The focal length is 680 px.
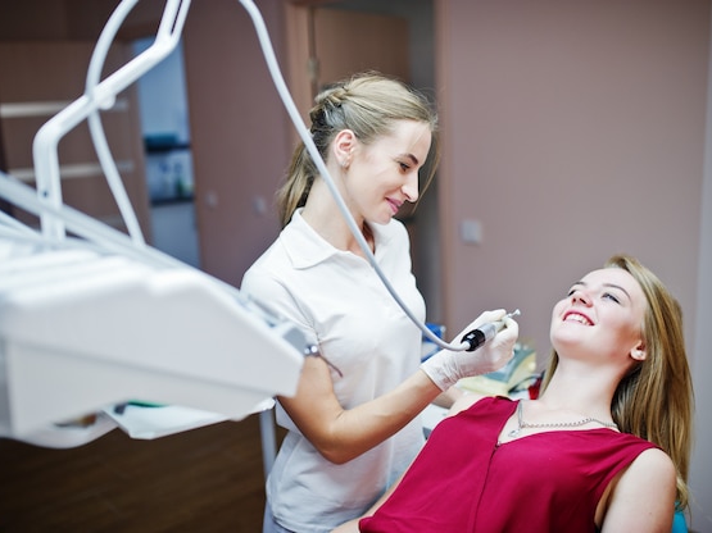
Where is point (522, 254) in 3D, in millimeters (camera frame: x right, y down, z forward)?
(679, -50, 2767)

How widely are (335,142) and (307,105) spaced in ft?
8.00

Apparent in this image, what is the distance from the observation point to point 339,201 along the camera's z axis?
0.65 metres

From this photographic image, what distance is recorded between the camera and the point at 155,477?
2.78 meters

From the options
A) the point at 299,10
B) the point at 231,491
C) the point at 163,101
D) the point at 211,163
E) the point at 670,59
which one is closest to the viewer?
the point at 670,59

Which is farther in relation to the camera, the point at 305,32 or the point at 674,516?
the point at 305,32

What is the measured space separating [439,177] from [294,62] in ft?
3.47

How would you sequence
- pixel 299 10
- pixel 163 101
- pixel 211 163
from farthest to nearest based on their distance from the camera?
pixel 163 101, pixel 211 163, pixel 299 10

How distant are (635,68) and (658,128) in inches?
8.8

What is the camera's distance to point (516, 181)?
2741 millimetres

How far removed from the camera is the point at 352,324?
3.93ft

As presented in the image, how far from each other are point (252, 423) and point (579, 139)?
197 cm

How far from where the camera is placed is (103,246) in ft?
1.79

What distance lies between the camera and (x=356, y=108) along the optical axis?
1.22 meters

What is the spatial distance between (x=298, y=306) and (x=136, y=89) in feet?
13.4

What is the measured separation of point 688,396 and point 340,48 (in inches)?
110

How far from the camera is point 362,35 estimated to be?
3733 millimetres

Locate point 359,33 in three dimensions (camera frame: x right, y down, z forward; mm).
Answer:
(21, -1279, 3718)

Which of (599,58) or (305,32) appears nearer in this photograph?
(599,58)

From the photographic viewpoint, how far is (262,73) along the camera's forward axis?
12.3 feet

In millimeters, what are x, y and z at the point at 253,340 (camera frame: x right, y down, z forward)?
(-74, 54, 490)

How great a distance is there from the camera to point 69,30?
16.2ft

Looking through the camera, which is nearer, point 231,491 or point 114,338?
point 114,338
